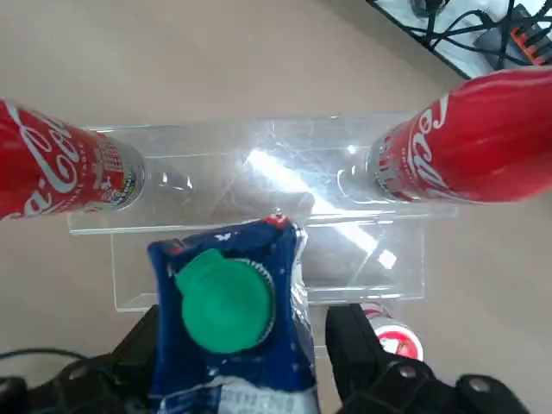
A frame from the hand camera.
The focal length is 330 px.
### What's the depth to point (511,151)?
Around 0.109 meters

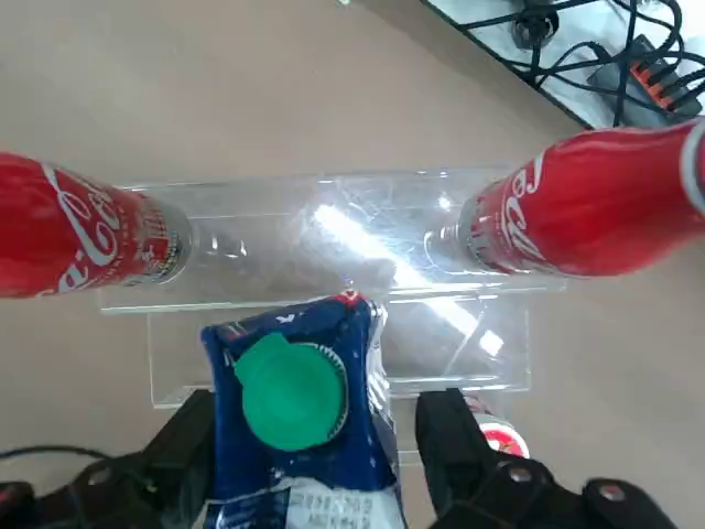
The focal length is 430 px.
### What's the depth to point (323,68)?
Around 0.402 meters

